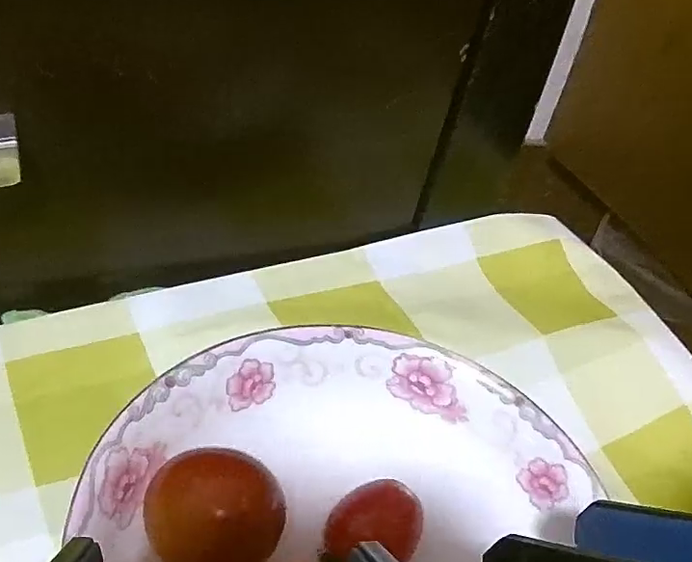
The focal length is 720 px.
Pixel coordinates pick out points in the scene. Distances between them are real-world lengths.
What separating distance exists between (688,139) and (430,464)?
2.082 ft

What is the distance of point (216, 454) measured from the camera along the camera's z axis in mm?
200

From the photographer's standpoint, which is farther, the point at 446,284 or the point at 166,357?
the point at 446,284

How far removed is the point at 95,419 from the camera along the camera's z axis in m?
0.247

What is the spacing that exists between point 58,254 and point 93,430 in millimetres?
73

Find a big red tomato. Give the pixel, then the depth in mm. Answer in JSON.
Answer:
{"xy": [216, 525], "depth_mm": 187}

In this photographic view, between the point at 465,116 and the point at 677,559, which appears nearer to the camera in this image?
the point at 677,559

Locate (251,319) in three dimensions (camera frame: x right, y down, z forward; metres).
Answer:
(-0.039, 0.016, 0.296)

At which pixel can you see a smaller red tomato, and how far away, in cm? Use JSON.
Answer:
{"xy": [373, 521], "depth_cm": 21.4}

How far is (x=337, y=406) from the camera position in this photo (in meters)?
0.260

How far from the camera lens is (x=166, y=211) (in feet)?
0.915

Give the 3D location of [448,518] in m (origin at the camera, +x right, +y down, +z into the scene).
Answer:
(0.038, 0.082, 0.244)

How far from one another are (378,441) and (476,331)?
8.3cm

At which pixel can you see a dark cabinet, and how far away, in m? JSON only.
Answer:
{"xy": [39, 58], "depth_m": 0.214}

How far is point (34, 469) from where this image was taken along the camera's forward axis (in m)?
0.225

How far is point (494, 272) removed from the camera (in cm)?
34.9

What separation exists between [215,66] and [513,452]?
175 millimetres

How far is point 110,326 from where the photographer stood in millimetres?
277

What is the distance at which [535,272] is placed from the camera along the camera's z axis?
35.7 centimetres

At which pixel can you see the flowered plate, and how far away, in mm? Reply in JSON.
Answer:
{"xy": [333, 356], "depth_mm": 261}

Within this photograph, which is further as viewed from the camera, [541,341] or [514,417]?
[541,341]
